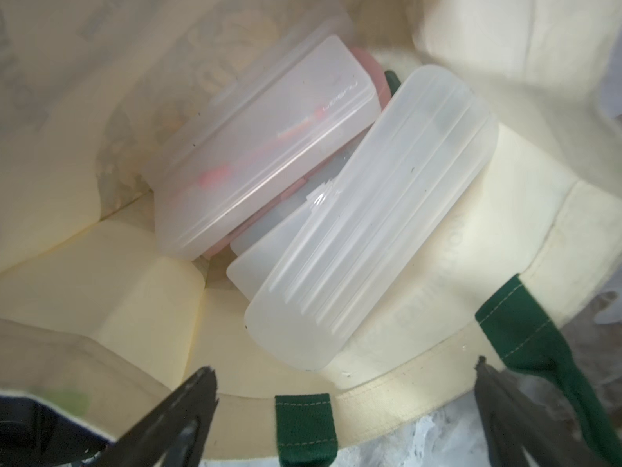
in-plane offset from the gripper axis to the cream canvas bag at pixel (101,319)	left: 5.5 inches / down: 0.8 inches
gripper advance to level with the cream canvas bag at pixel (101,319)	1.9 inches
